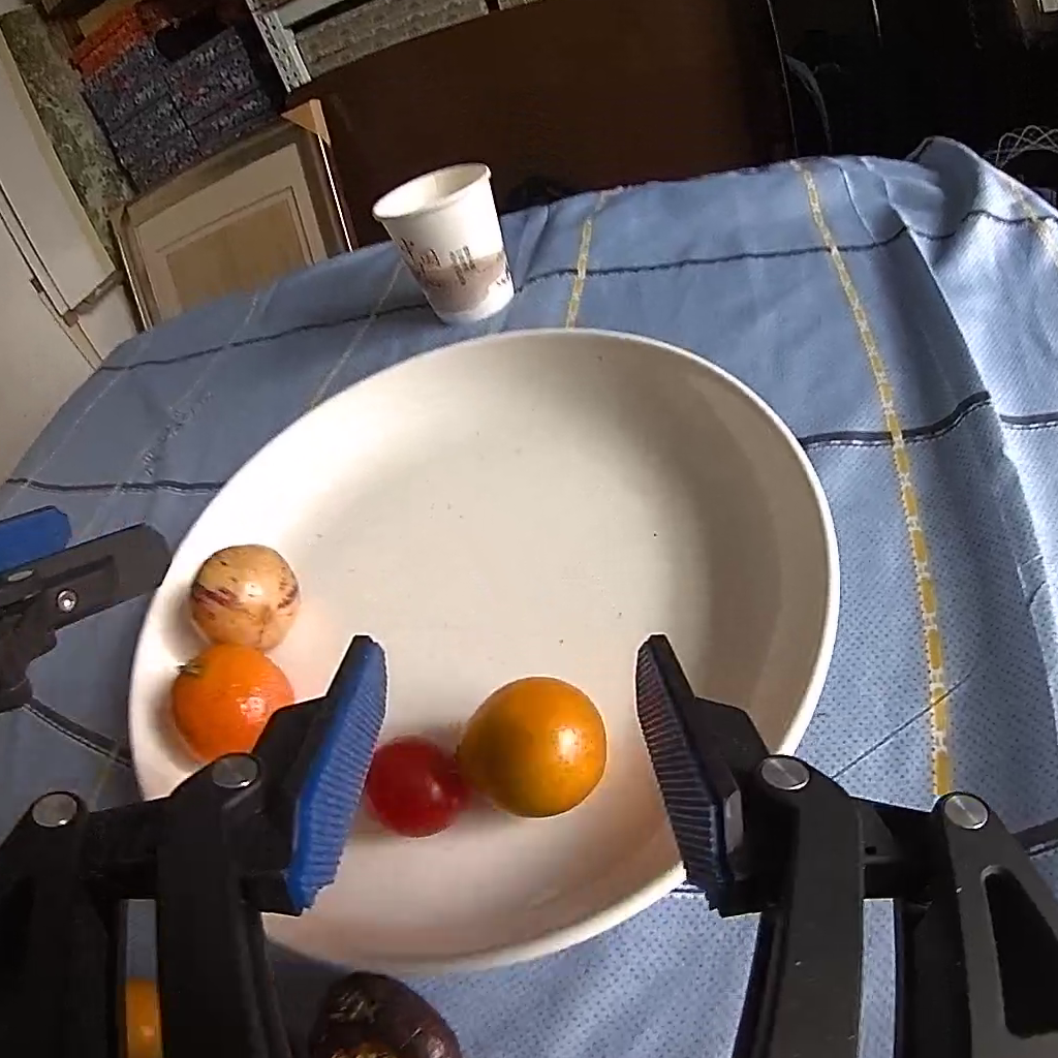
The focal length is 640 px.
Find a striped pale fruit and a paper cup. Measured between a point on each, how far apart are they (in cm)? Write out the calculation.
Striped pale fruit: pixel (243, 596), depth ≈ 21.1 cm
Paper cup: pixel (450, 241), depth ≈ 34.2 cm
Offset in the image plane ≈ 19.0 cm
Depth offset = 34.2 − 21.1 = 13.1 cm
Total distance = √(offset in the image plane² + depth offset²) = √(19.0² + 13.1²) = 23.1 cm
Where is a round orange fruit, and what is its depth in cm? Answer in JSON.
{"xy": [531, 747], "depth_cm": 14.5}
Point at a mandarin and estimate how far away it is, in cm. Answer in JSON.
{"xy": [229, 699], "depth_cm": 18.1}
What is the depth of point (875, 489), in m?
0.211
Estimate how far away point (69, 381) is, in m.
1.244
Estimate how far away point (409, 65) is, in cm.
99.0
